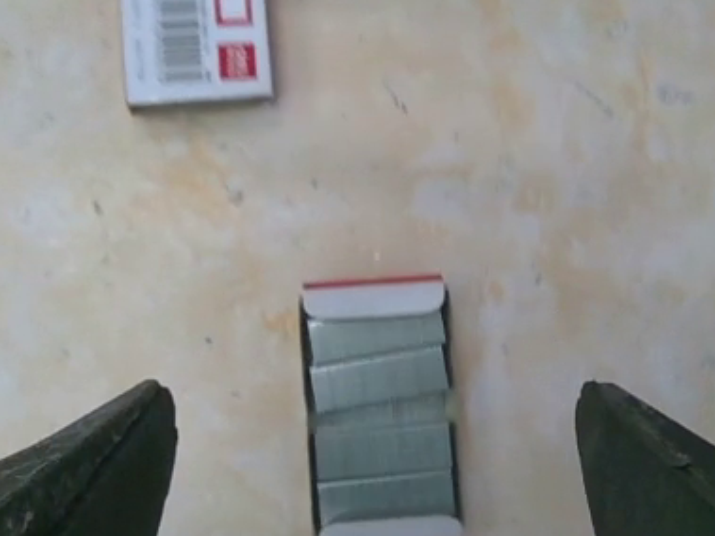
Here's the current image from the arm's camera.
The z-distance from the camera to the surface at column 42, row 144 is 23.4 cm.
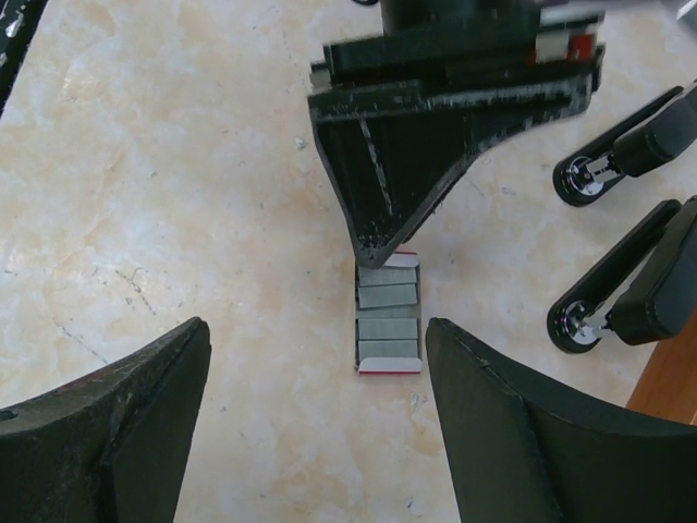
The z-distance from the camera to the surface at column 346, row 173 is 20.3 cm.
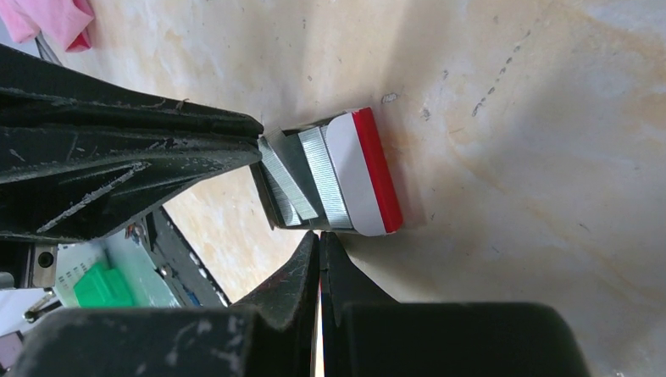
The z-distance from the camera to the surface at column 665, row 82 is 6.2 cm.
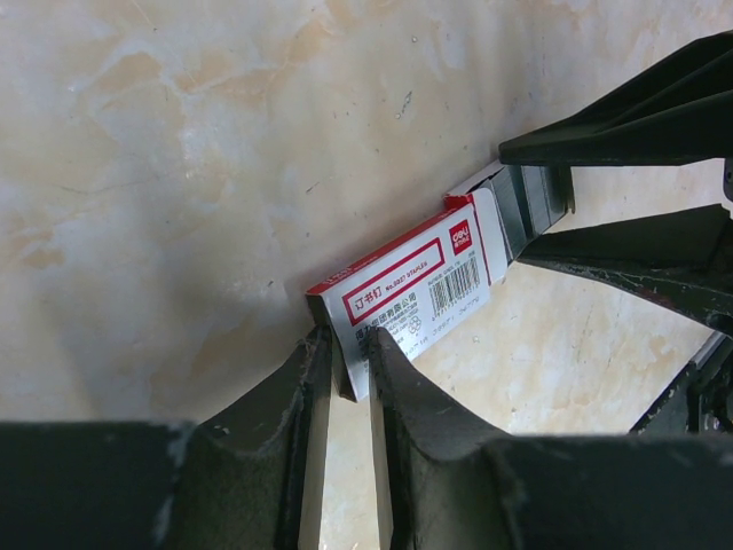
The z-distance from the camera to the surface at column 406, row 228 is 17.1 cm.
